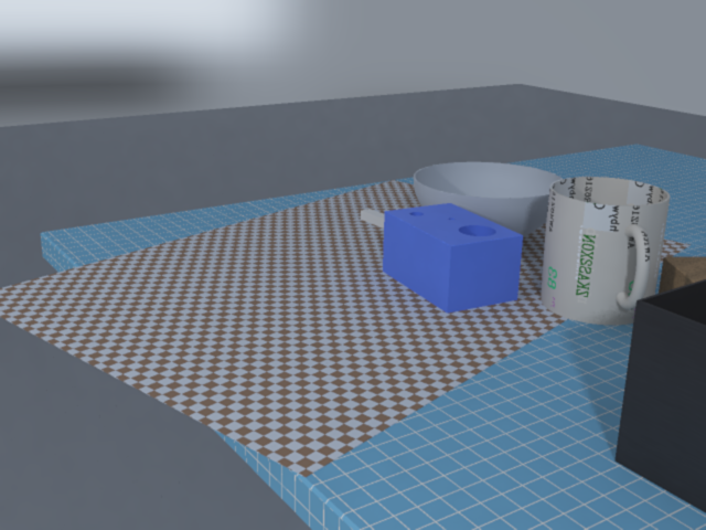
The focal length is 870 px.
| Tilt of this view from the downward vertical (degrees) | 71 |
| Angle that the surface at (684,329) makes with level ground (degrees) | 90 |
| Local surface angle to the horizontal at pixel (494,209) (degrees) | 78 |
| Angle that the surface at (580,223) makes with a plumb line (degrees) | 0 |
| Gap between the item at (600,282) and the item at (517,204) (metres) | 0.068 |
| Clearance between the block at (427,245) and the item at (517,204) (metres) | 0.010 |
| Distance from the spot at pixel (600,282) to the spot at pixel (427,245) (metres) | 0.146 |
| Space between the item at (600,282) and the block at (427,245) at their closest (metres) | 0.019 |
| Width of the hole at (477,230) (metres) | 0.032 |
